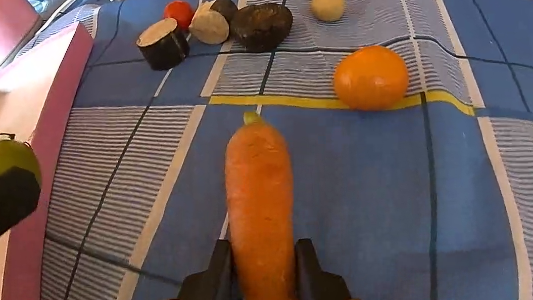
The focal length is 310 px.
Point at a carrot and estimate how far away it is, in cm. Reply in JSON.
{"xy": [256, 158], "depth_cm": 12.2}
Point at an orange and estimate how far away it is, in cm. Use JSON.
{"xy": [371, 78], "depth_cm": 14.0}
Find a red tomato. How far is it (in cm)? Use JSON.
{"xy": [178, 9], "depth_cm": 22.5}
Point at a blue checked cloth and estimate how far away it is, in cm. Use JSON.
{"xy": [506, 204], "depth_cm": 10.9}
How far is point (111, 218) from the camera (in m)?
0.15
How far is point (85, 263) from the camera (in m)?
0.14
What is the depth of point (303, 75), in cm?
18.0
